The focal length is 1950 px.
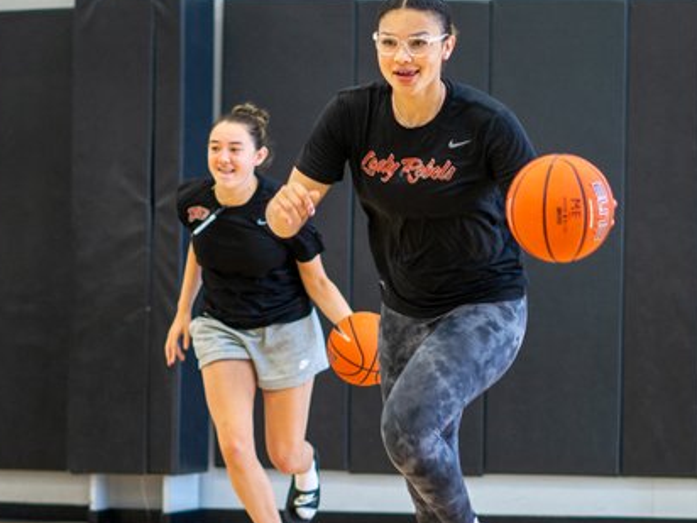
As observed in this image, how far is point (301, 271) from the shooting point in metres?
6.41

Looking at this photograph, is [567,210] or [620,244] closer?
[567,210]

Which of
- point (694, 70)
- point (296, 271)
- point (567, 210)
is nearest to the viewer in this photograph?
point (567, 210)

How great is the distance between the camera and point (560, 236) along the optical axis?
4616mm

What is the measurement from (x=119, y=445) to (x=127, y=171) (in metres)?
1.33

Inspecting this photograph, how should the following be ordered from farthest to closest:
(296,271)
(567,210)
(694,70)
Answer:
(694,70), (296,271), (567,210)

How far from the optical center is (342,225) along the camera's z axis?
966cm

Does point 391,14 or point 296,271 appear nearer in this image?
point 391,14

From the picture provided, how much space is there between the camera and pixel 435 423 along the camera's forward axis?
4.80m

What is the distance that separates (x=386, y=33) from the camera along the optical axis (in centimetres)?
489

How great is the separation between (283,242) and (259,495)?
87 cm

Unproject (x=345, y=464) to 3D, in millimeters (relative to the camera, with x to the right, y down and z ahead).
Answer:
(-12, 1000, 9601)

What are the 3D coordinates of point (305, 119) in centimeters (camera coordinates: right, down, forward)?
(-21, -71, 974)

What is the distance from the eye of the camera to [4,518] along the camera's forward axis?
33.0 feet

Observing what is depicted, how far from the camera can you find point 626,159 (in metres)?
9.42

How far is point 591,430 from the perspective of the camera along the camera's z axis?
9.36m

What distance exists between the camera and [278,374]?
6529 millimetres

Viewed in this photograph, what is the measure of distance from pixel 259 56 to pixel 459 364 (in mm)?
5138

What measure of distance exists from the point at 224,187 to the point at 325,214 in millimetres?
3214

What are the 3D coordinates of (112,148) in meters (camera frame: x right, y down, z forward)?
(-1.15, -0.55, 9.61)

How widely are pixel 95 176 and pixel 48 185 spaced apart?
1.59 feet

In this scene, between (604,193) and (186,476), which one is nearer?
(604,193)

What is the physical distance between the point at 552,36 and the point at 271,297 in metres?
3.43
